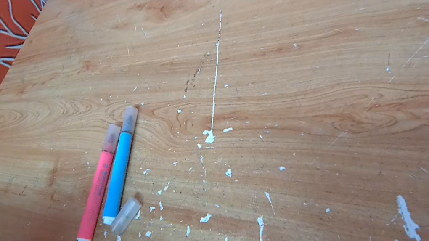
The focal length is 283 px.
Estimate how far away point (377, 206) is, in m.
0.203
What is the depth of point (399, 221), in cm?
19.4
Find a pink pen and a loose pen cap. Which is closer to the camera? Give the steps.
Pink pen: at (97, 188), depth ~ 33.1 cm
Loose pen cap: at (126, 215), depth ~ 29.6 cm
Depths: 29.6 < 33.1
Answer: loose pen cap
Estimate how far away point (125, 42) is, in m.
0.463
